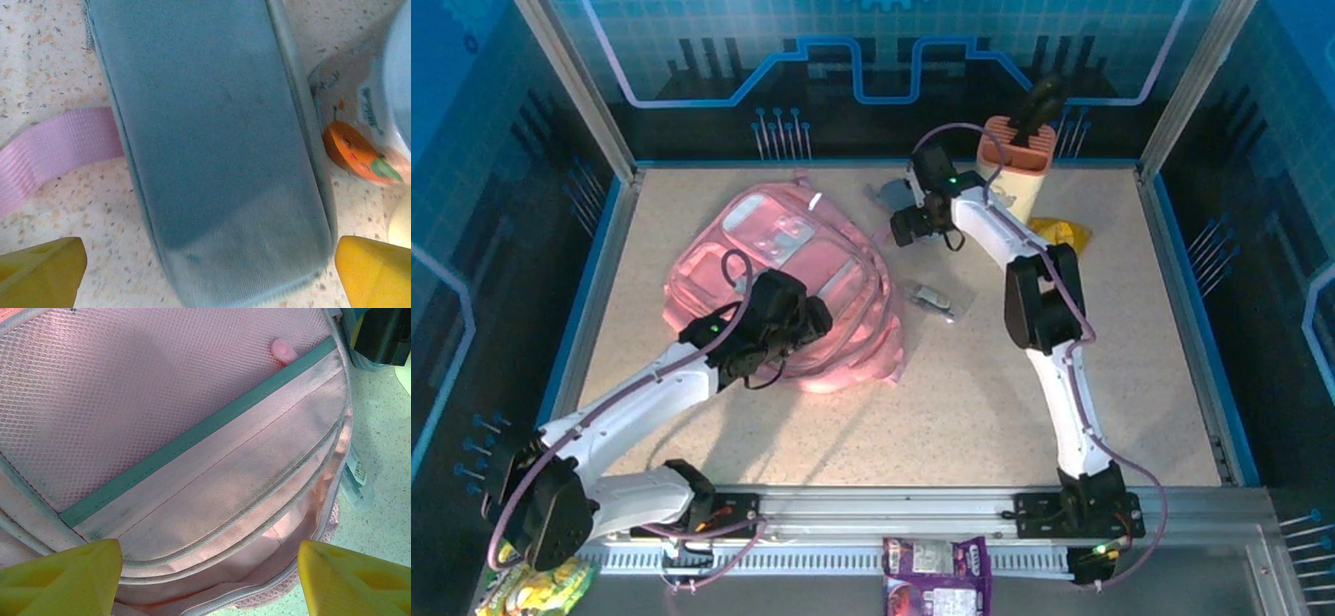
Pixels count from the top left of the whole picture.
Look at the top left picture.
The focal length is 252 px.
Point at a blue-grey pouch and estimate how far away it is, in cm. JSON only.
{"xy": [212, 128], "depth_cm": 10.0}
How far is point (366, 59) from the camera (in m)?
0.08
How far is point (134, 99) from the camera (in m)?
0.10
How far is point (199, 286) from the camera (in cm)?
9.5
